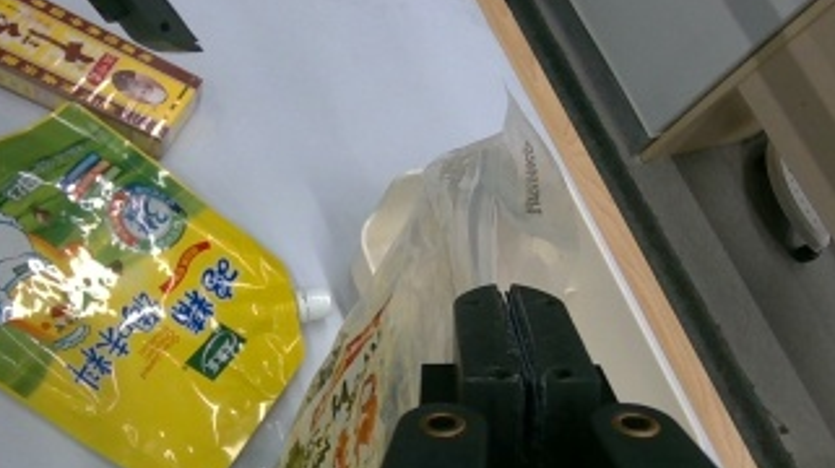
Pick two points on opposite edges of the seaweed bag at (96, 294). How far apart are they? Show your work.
Actual span: about 14.5 cm
Endpoints: (23, 401), (175, 181)
Apparent span = sqrt((175 - 23)^2 + (401 - 181)^2) = 267 px
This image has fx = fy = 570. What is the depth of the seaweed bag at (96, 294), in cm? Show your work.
Depth = focal length * actual span / apparent span = 570 * 14.5 / 267 = 31.0 cm
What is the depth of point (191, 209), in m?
0.340
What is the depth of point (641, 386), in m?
0.376
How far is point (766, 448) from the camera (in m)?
1.365
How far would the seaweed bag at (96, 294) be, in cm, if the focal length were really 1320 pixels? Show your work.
Depth = focal length * actual span / apparent span = 1320 * 14.5 / 267 = 71.7 cm
